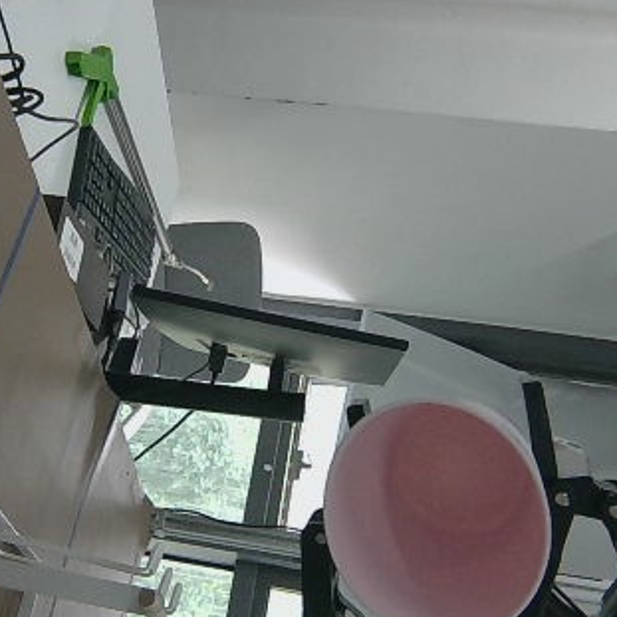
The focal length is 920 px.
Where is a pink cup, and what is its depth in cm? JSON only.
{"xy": [437, 510], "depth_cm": 41.2}
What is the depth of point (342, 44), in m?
2.429
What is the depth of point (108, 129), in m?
1.333
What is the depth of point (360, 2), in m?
2.481
